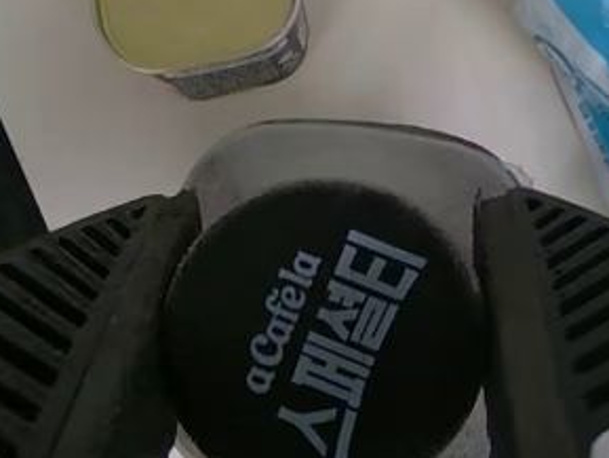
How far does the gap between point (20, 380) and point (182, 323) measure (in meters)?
0.020

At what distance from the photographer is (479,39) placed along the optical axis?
10.48 inches

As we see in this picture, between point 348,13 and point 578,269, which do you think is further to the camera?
point 348,13

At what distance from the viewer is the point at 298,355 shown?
0.318 feet

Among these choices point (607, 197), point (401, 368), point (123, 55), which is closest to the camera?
point (401, 368)

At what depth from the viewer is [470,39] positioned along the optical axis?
10.49 inches

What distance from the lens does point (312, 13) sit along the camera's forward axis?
273 millimetres

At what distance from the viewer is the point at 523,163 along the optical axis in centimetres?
26.3

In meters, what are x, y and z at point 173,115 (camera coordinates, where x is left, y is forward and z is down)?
(0.043, 0.277, -0.038)

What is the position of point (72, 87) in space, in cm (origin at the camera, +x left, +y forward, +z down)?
(7.6, 28.1, -4.7)

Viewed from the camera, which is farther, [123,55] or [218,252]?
[123,55]

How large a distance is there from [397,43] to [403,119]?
0.026m

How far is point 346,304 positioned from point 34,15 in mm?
226

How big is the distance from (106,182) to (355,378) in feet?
0.650

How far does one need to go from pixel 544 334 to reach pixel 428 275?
16mm

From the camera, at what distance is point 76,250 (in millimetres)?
108

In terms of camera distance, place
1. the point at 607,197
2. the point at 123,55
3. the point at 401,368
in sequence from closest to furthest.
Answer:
the point at 401,368
the point at 123,55
the point at 607,197

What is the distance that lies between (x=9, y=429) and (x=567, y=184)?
0.216 m

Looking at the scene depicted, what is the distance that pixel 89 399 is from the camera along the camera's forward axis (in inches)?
3.28

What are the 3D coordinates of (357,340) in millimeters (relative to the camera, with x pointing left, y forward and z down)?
(-6, 96, 13)

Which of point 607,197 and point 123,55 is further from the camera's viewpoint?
point 607,197

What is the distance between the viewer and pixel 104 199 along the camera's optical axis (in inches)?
10.96

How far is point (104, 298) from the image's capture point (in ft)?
0.322
